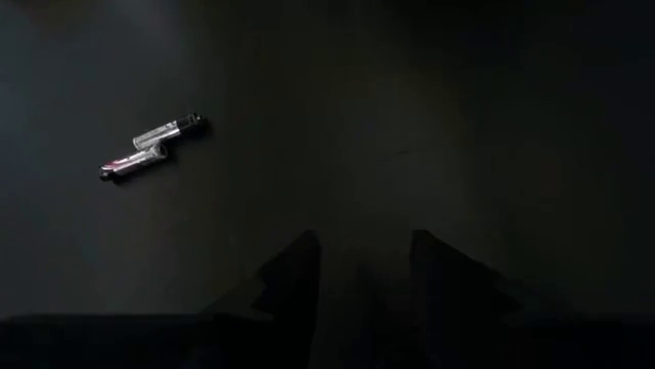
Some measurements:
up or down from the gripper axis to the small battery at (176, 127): up
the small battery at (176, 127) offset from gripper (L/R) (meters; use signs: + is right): -0.099
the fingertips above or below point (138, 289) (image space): above
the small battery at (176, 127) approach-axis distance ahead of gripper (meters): 0.094
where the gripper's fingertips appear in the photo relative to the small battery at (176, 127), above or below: below
